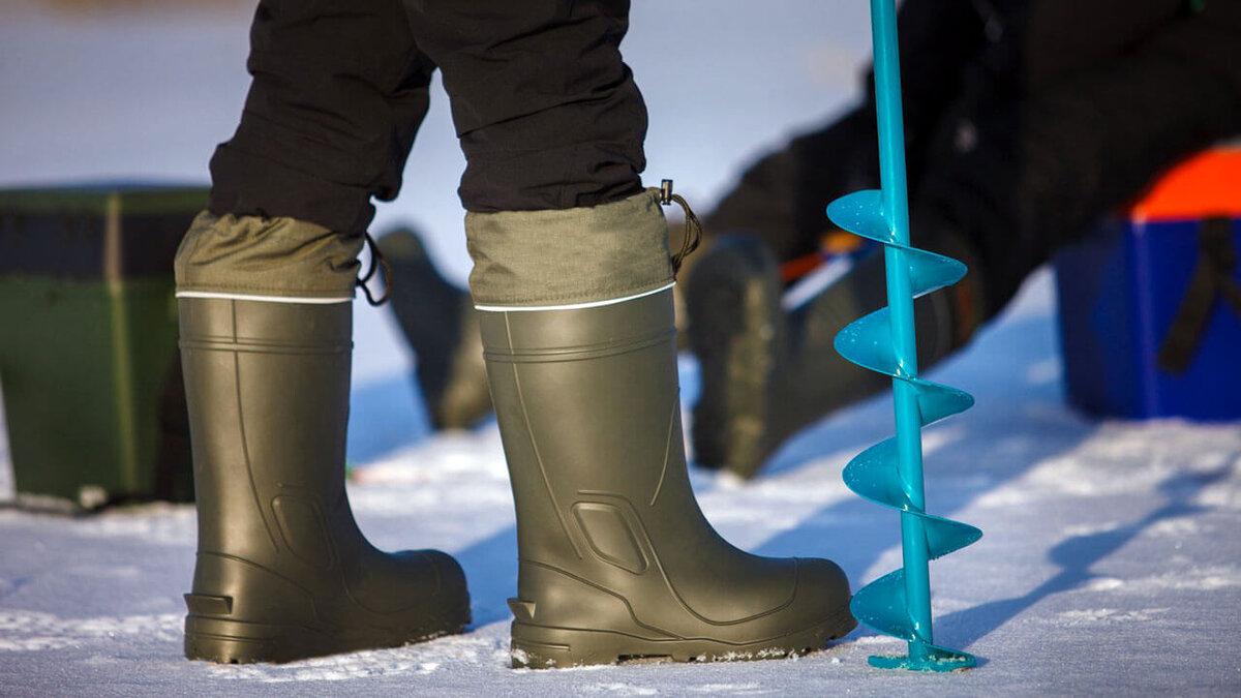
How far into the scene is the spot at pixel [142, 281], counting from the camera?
About 2660 millimeters.
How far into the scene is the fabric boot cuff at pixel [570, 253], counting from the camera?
About 1642 millimeters.
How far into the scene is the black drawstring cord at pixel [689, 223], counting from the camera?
About 1773 millimeters.
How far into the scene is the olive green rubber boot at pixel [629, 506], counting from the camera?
About 1681 millimeters.
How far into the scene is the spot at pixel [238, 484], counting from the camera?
About 1785 millimeters.
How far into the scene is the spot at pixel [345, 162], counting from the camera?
About 1790 millimeters.
